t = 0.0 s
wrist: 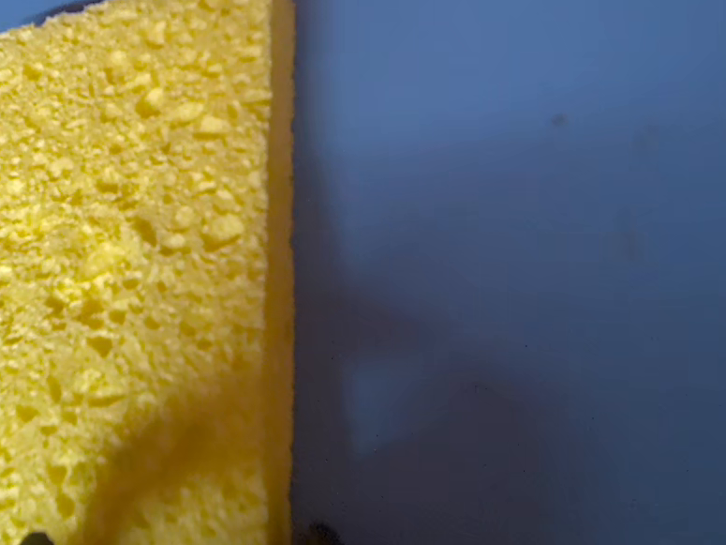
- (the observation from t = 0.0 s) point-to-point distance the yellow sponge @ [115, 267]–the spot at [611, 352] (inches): 3.0
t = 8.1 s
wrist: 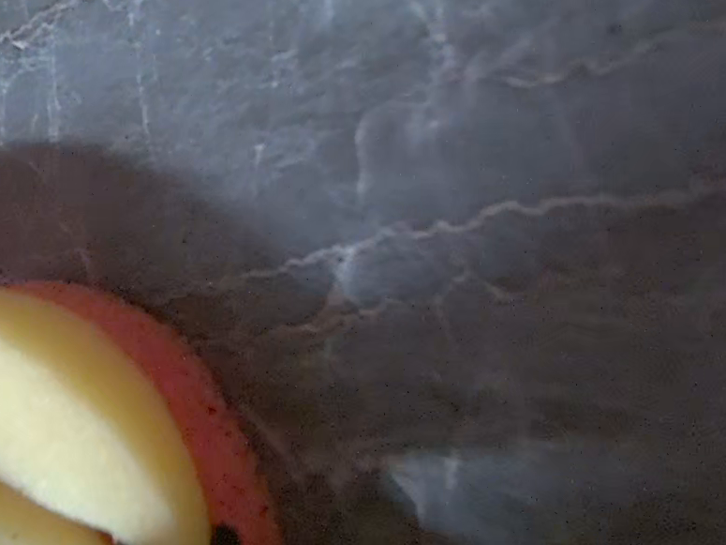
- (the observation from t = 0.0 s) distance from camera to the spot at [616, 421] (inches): 4.0
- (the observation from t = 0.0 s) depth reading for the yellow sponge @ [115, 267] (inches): 4.2
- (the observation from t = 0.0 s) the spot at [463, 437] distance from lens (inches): 4.1
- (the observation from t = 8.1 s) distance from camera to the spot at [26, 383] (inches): 3.2
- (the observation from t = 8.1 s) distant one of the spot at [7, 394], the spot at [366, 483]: spot at [366, 483]
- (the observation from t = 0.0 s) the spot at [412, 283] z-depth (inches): 4.4
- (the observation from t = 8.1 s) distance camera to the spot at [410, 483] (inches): 4.2
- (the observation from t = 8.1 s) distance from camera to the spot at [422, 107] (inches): 4.0
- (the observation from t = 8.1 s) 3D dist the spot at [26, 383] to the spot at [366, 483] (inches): 2.2
